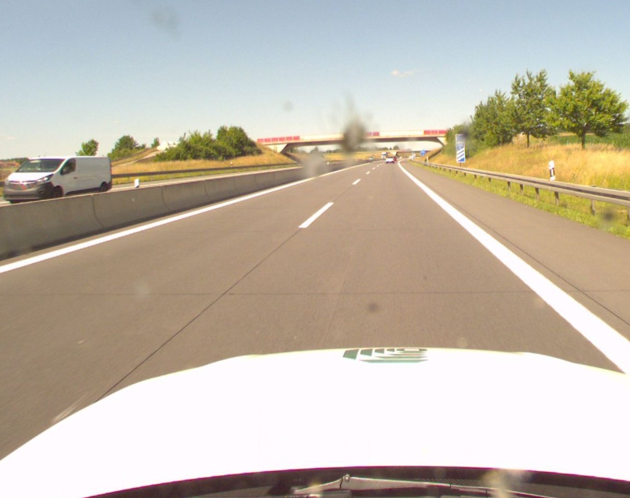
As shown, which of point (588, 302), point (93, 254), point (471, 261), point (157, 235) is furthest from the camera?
point (157, 235)

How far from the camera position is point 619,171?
18.8 meters

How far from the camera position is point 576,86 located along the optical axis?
31451 millimetres

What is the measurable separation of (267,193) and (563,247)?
15989mm

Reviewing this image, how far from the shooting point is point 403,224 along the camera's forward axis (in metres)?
11.3

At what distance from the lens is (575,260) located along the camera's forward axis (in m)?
7.05

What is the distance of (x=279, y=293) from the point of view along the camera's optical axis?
6060 millimetres

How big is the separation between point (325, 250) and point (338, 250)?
209mm

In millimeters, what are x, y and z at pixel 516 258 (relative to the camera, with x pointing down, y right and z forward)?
(141, 3044, 7563)

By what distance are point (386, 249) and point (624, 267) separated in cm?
348

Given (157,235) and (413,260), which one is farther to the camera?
(157,235)

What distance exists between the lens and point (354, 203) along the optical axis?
54.2 feet

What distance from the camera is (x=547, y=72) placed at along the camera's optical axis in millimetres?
43584

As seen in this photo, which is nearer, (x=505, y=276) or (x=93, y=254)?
(x=505, y=276)

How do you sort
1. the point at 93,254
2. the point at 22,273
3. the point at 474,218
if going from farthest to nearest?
the point at 474,218 → the point at 93,254 → the point at 22,273

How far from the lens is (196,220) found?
13.3m

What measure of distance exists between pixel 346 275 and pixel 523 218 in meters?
6.70

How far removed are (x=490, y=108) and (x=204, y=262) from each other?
56.0m

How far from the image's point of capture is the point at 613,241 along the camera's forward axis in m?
8.26

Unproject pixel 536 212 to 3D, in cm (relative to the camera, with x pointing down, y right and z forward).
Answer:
(-89, 575, 1277)

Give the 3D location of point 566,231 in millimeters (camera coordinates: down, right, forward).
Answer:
(-296, 4888, 9565)

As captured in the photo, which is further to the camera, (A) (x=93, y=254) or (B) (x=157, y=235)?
(B) (x=157, y=235)

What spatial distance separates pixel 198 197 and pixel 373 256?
11.3m
